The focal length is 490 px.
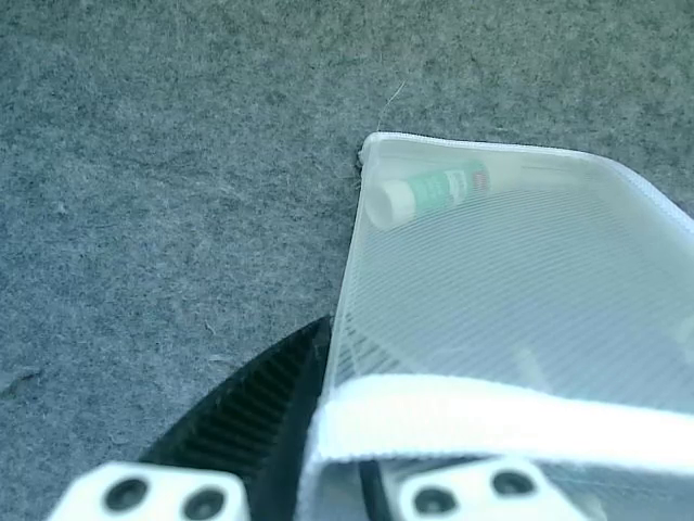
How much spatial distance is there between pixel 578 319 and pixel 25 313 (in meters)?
0.29

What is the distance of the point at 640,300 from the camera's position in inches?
9.22

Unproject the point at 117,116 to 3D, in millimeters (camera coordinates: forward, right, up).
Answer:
(268, -125, 78)

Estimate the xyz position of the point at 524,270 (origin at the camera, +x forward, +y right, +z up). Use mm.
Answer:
(245, 88, -6)

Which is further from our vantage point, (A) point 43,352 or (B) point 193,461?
(A) point 43,352

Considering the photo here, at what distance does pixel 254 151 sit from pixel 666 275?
0.718 ft

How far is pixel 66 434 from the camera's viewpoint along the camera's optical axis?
0.28 m

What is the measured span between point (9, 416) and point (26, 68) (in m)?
0.19

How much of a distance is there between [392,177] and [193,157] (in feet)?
0.36

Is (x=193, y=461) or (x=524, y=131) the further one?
(x=524, y=131)

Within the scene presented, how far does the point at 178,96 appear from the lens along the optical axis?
0.875 ft

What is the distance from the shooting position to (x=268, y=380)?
109 millimetres

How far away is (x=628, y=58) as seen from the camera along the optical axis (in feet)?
0.87

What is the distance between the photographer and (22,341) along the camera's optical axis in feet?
0.90

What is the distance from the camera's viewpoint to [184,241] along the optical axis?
27.1 cm

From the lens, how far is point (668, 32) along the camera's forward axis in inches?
10.35

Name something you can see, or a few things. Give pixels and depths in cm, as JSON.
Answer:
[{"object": "green-labelled tube", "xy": [428, 193], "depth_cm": 25.6}]
